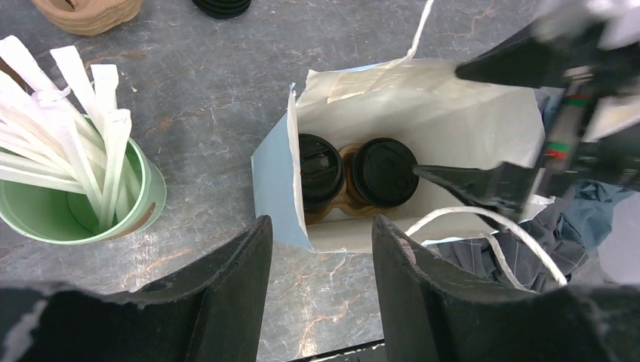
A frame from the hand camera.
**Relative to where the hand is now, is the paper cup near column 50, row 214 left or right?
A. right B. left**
B

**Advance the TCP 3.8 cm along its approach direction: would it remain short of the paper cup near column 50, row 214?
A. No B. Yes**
B

